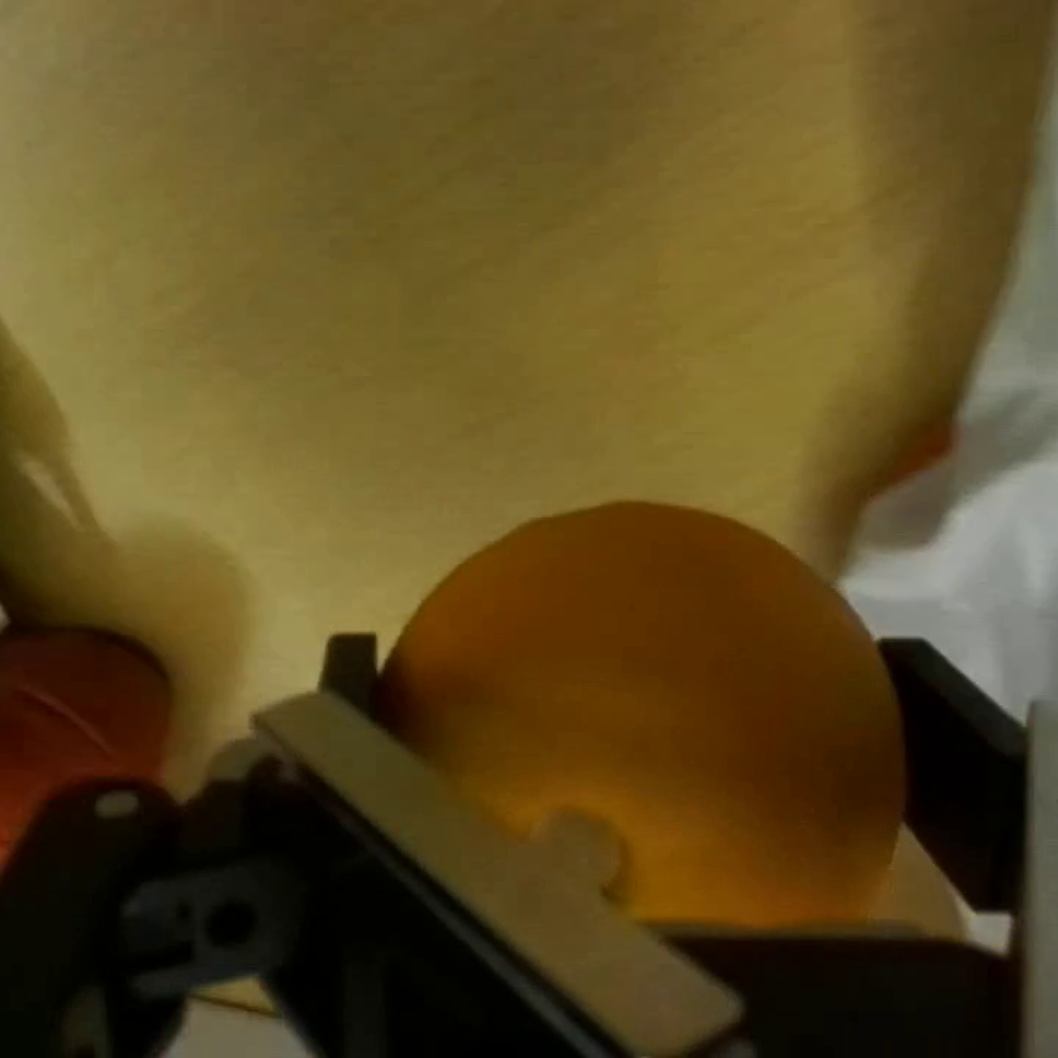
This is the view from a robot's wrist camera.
**Question:** Measure longest side of the orange toy seen at (635,681).
**Answer:** 6.4 centimeters

**Question:** So how far away from us is the orange toy seen at (635,681) in this picture?
**Answer:** 12.8 centimeters

